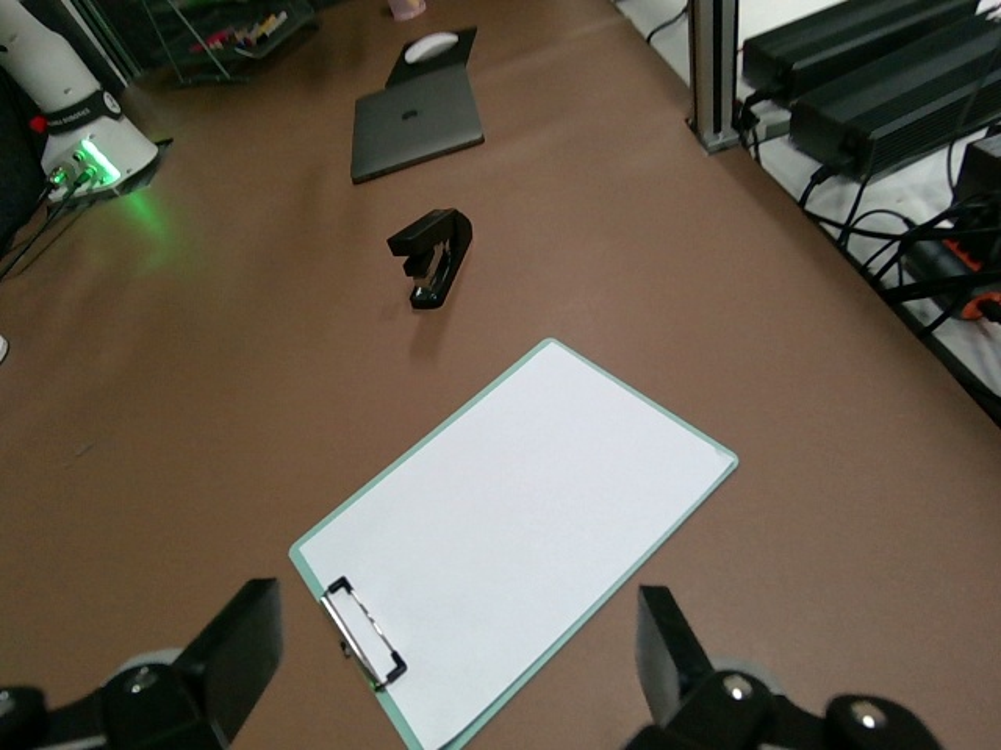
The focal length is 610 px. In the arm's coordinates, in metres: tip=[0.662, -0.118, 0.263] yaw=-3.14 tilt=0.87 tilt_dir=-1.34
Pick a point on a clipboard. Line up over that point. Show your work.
Clipboard: pixel (452, 657)
Going straight down, the gripper lands: below the picture
Offset right in the picture ≈ -0.095 m
Offset up in the picture ≈ 0.067 m
Picture right, in the arm's axes = (cos(yaw), sin(yaw)) = (cos(-3.14), sin(-3.14)) = (-1.000, -0.002)
Picture up, in the arm's axes = (-sin(yaw), cos(yaw)) = (0.002, -1.000)
Move = offset right × picture right + offset up × picture up = -0.095 × (-1.000, -0.002) + 0.067 × (0.002, -1.000) = (0.095, -0.067) m
Target = tip + move = (0.662, -0.118) + (0.095, -0.067) = (0.757, -0.185) m
Length of the move = √(0.095² + (-0.067)²) = 0.116 m
Lined up before the move (within 0.02 m)? 0.116 ≥ 0.02, so no
